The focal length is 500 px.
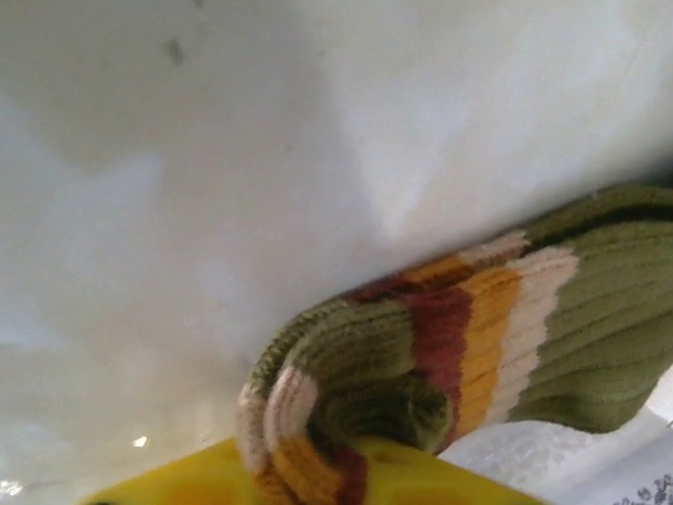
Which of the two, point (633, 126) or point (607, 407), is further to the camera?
point (607, 407)

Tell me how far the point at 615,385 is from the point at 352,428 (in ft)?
0.247

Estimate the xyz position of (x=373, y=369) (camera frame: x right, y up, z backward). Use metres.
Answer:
(0.006, -0.018, -0.077)

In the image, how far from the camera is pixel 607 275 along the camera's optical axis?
3.48 inches

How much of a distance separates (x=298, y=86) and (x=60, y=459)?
0.066m

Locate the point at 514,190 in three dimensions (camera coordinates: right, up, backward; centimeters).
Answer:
(2.6, 0.9, -7.4)

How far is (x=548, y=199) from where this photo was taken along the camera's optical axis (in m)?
0.080

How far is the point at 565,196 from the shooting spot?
3.25 inches

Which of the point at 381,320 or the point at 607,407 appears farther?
the point at 607,407

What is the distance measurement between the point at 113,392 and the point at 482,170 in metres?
0.059

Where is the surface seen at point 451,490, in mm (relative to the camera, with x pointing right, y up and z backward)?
(16, -34, -70)

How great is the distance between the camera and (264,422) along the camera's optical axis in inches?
2.66

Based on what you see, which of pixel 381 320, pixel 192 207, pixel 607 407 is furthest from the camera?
pixel 607 407

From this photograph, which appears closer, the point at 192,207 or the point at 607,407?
the point at 192,207

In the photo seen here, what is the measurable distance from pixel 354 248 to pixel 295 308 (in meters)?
0.013

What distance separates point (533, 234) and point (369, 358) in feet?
0.106

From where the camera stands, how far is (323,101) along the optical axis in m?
0.048

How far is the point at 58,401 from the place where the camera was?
0.062m

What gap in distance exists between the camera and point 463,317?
79 millimetres

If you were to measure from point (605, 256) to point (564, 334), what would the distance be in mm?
21

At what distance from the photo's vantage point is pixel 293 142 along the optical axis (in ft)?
0.164

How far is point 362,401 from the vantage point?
0.080m

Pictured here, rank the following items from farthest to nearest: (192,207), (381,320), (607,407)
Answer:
1. (607,407)
2. (381,320)
3. (192,207)
